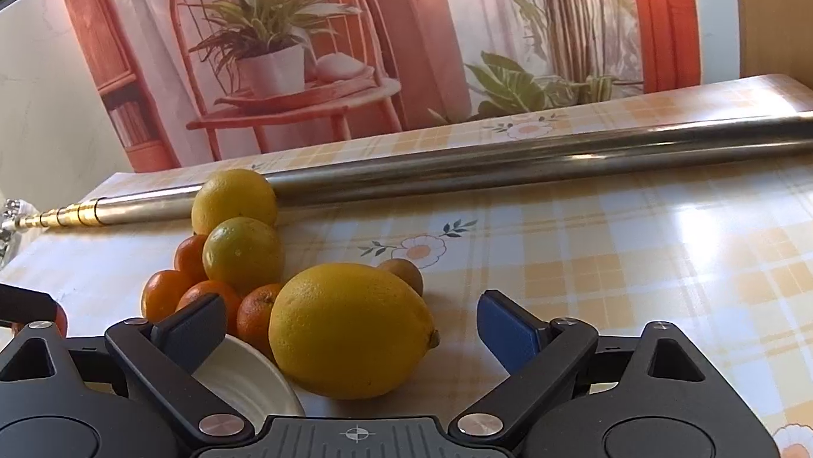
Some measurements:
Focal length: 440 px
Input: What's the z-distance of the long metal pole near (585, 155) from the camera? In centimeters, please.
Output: 24.0 centimeters
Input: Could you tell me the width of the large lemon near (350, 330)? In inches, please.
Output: 2.3 inches
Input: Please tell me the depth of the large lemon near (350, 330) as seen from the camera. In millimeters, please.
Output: 147 millimeters
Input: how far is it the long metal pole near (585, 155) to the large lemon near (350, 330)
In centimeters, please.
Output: 18.4 centimeters
